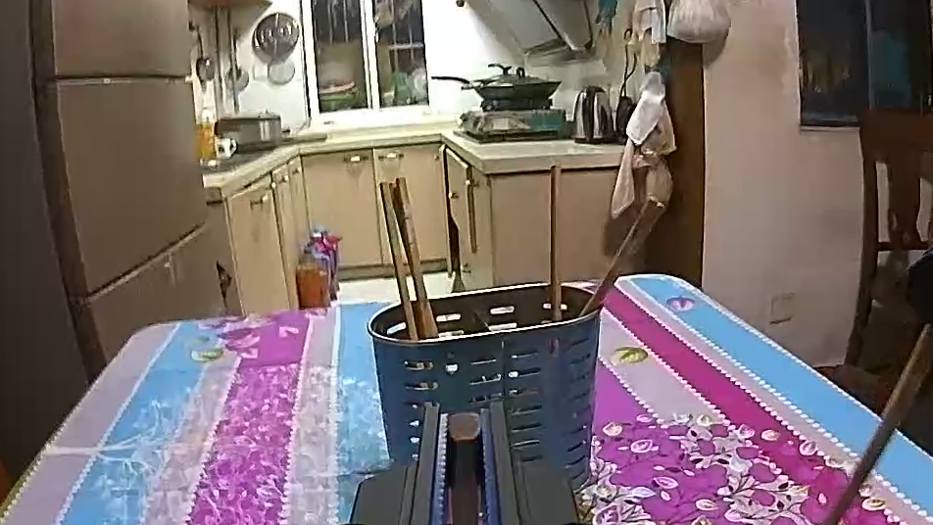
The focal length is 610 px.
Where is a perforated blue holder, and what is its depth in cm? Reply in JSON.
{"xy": [502, 351], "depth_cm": 35.6}
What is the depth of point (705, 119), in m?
1.523
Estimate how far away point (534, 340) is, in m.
0.359
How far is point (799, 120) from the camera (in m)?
1.575
